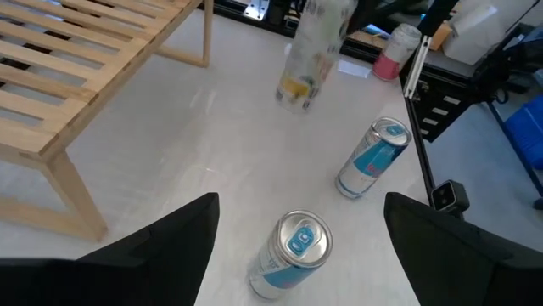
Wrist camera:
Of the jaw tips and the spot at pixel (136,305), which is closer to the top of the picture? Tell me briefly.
The jaw tips are closer to the top edge than the spot at pixel (136,305).
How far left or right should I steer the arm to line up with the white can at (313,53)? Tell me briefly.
Close to 4.8 centimeters to the right.
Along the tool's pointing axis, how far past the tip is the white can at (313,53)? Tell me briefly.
Approx. 34.4 centimeters.
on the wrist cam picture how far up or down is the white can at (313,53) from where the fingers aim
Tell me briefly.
Roughly 6.0 centimeters up.
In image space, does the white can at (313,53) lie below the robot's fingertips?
No.
